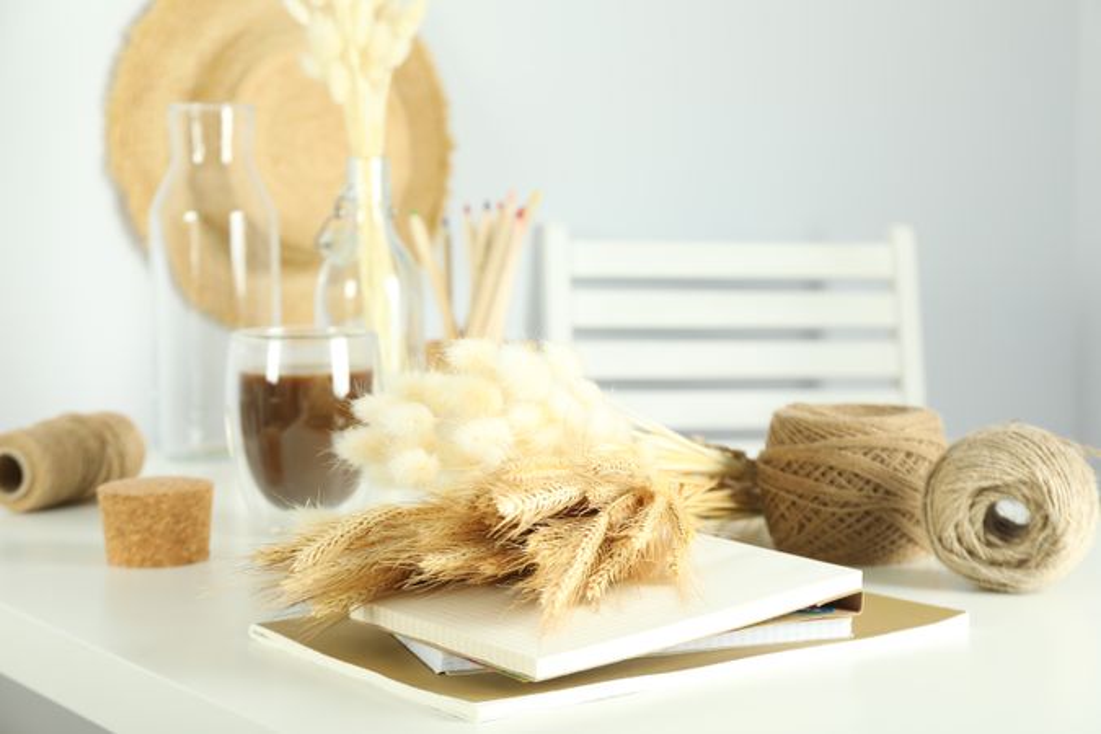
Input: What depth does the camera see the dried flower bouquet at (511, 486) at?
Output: 97.3cm.
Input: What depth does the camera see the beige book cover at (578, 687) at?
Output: 93.5cm.
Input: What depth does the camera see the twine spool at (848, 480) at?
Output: 116.5cm.
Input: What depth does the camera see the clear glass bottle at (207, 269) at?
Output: 153.1cm.
